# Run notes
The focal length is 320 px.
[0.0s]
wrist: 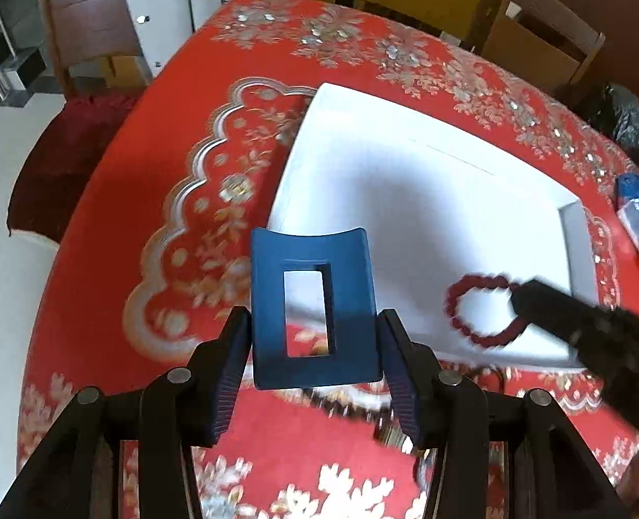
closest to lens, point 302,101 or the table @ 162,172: The table @ 162,172.
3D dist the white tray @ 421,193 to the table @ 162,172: 22.4 cm.
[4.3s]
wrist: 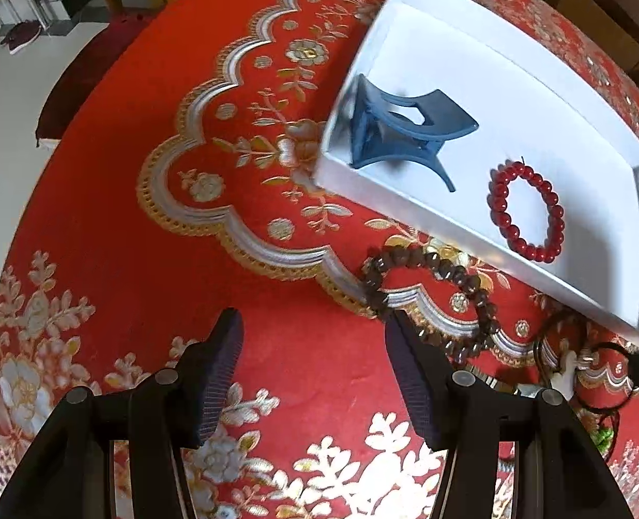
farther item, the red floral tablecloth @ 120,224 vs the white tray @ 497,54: The white tray.
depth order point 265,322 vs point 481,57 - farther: Point 481,57.
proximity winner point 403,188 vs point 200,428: Point 200,428.
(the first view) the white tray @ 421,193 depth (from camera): 27.2 cm.
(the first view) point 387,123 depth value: 28.4 cm.
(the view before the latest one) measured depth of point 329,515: 17.3 cm.
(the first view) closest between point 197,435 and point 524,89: Point 197,435.
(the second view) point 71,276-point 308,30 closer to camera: Point 71,276.
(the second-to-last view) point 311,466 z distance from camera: 18.5 cm.
